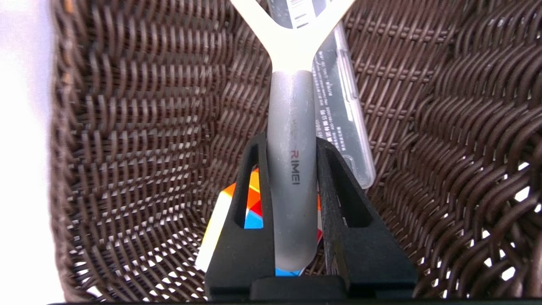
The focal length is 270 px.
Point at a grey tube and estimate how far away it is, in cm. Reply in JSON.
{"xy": [290, 123], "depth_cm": 15.1}
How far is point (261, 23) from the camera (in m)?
0.15
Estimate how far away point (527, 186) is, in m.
0.08
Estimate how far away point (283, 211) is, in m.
0.15
